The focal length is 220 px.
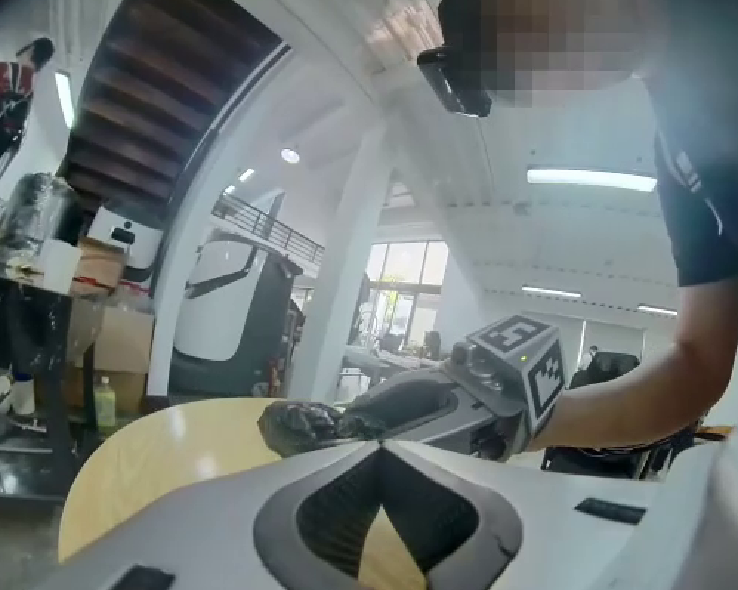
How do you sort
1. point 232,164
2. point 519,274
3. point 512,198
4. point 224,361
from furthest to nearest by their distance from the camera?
point 519,274
point 512,198
point 224,361
point 232,164

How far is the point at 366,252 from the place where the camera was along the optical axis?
63.03 inches

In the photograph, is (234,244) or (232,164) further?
(234,244)

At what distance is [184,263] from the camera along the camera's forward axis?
903mm

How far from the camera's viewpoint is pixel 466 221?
2862mm

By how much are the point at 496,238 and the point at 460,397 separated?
154.28 inches

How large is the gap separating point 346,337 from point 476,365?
1.367 metres

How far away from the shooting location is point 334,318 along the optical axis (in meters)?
1.412

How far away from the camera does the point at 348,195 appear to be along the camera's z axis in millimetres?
1647

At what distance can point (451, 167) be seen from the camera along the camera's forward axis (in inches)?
91.01

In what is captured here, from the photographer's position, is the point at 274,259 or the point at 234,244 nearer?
the point at 234,244

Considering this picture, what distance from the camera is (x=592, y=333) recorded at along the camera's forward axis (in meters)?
4.070

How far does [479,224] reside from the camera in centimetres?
293.2

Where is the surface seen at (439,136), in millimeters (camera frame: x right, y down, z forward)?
(666, -1586, 1958)

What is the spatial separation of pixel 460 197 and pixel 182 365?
3305mm

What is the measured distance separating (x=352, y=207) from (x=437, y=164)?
1.438 meters

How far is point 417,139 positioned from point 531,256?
9.549 ft

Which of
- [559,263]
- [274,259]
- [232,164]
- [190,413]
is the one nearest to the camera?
[190,413]

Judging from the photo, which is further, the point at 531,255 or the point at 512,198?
the point at 531,255

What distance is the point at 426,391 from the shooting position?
7.54 inches

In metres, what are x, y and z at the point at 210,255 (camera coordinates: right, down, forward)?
(-0.995, -0.275, 1.274)

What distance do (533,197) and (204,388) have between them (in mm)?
3616

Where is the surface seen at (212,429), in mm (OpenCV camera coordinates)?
(-253, 202, 275)
